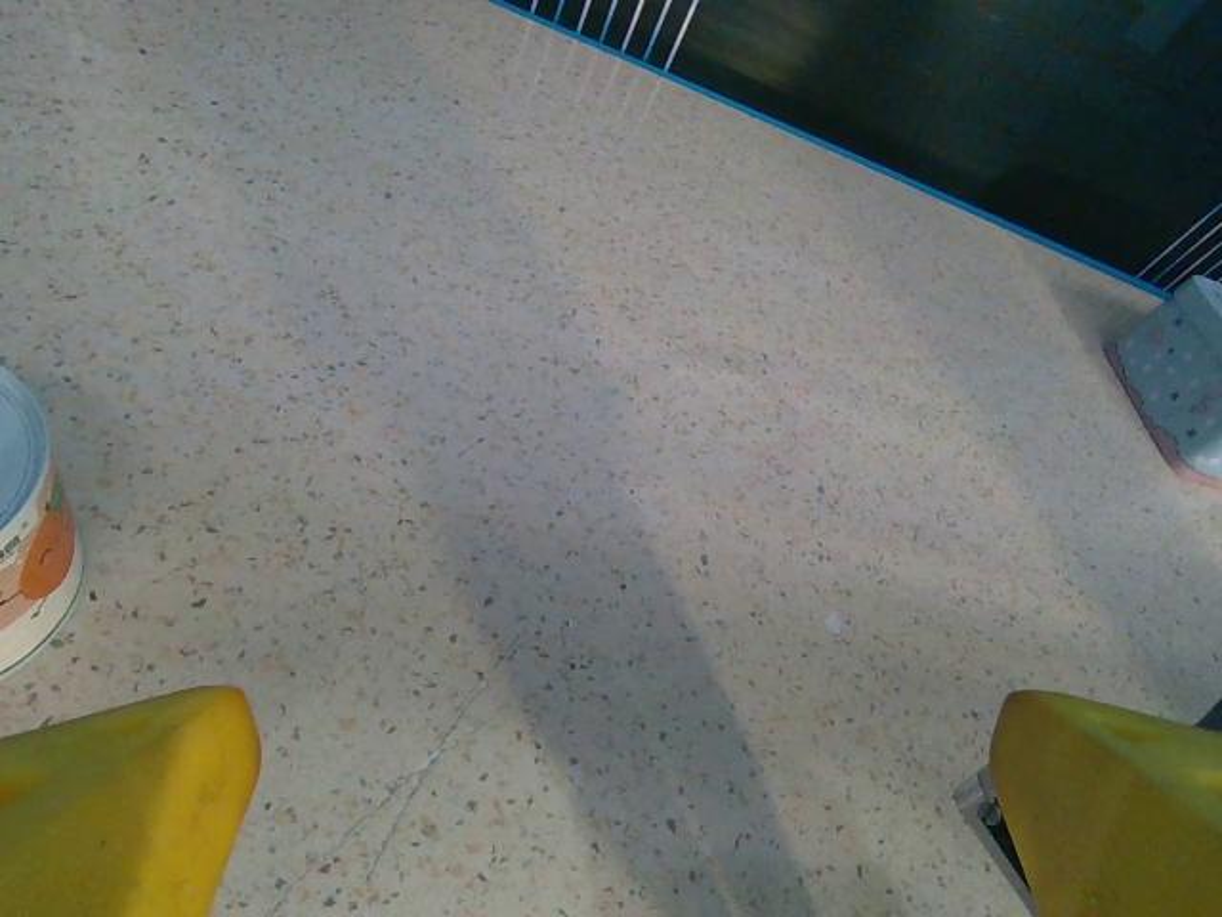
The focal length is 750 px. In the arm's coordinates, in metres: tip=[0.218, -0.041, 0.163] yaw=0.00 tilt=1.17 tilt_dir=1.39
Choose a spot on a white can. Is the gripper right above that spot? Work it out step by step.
White can: pixel (27, 514)
Going straight down, the gripper lands at: (407, 890)
Gap right in the picture ≈ -0.110 m
Gap up in the picture ≈ 0.064 m
Picture right, in the arm's axes = (cos(yaw), sin(yaw)) = (cos(0.00), sin(0.00)) = (1.000, 0.000)
Picture up, in the arm's axes = (-sin(yaw), cos(yaw)) = (0.000, 1.000)
Move = gap right × picture right + gap up × picture up = -0.110 × (1.000, 0.000) + 0.064 × (0.000, 1.000) = (-0.110, 0.064) m
Goal = tip + move = (0.218, -0.041) + (-0.110, 0.064) = (0.108, 0.023) m
Distance to move = √((-0.110)² + 0.064²) = 0.127 m
Lined up (within 0.02 m)? 0.127 ≥ 0.02, so no
